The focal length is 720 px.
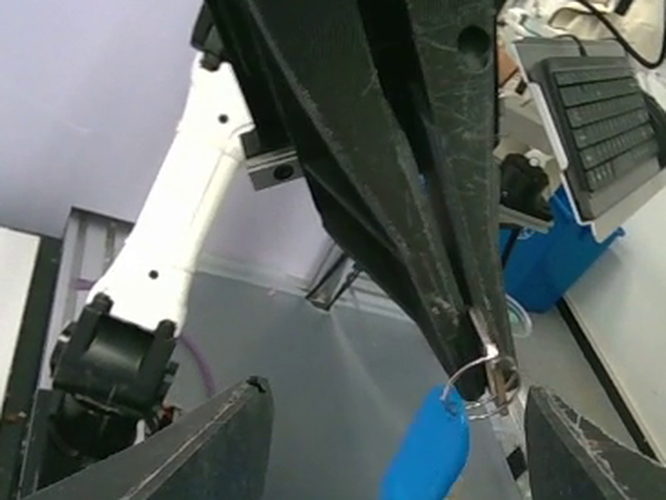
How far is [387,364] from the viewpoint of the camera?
85.8 cm

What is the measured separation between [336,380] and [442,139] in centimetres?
65.9

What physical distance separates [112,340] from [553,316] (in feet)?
8.659

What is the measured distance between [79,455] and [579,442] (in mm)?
541

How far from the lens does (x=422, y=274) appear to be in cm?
16.4

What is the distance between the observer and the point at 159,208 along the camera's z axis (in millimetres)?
519

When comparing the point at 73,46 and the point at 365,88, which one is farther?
the point at 73,46

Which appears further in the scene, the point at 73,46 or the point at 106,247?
the point at 106,247

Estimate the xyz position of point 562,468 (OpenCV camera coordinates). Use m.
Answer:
(0.034, 0.032, 0.101)

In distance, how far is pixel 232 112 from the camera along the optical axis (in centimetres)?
51.8

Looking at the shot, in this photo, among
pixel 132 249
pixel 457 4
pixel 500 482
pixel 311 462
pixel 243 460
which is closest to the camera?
pixel 243 460

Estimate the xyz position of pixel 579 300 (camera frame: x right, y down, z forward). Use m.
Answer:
(1.026, 0.207, 2.893)

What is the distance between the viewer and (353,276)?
2.880ft

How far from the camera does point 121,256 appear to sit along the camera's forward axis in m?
0.518

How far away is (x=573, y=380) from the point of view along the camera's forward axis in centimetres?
257.1

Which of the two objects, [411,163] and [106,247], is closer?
[411,163]

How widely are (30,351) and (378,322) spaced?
0.418 m

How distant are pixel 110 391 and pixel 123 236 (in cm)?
35.1

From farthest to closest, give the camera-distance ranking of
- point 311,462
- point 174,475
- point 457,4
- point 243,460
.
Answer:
1. point 311,462
2. point 457,4
3. point 243,460
4. point 174,475

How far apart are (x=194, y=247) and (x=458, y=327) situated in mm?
380

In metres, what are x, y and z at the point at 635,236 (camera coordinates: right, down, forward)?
(1.180, -0.056, 2.698)

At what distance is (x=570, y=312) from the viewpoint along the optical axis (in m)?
2.920

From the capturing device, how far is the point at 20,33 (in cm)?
70.2
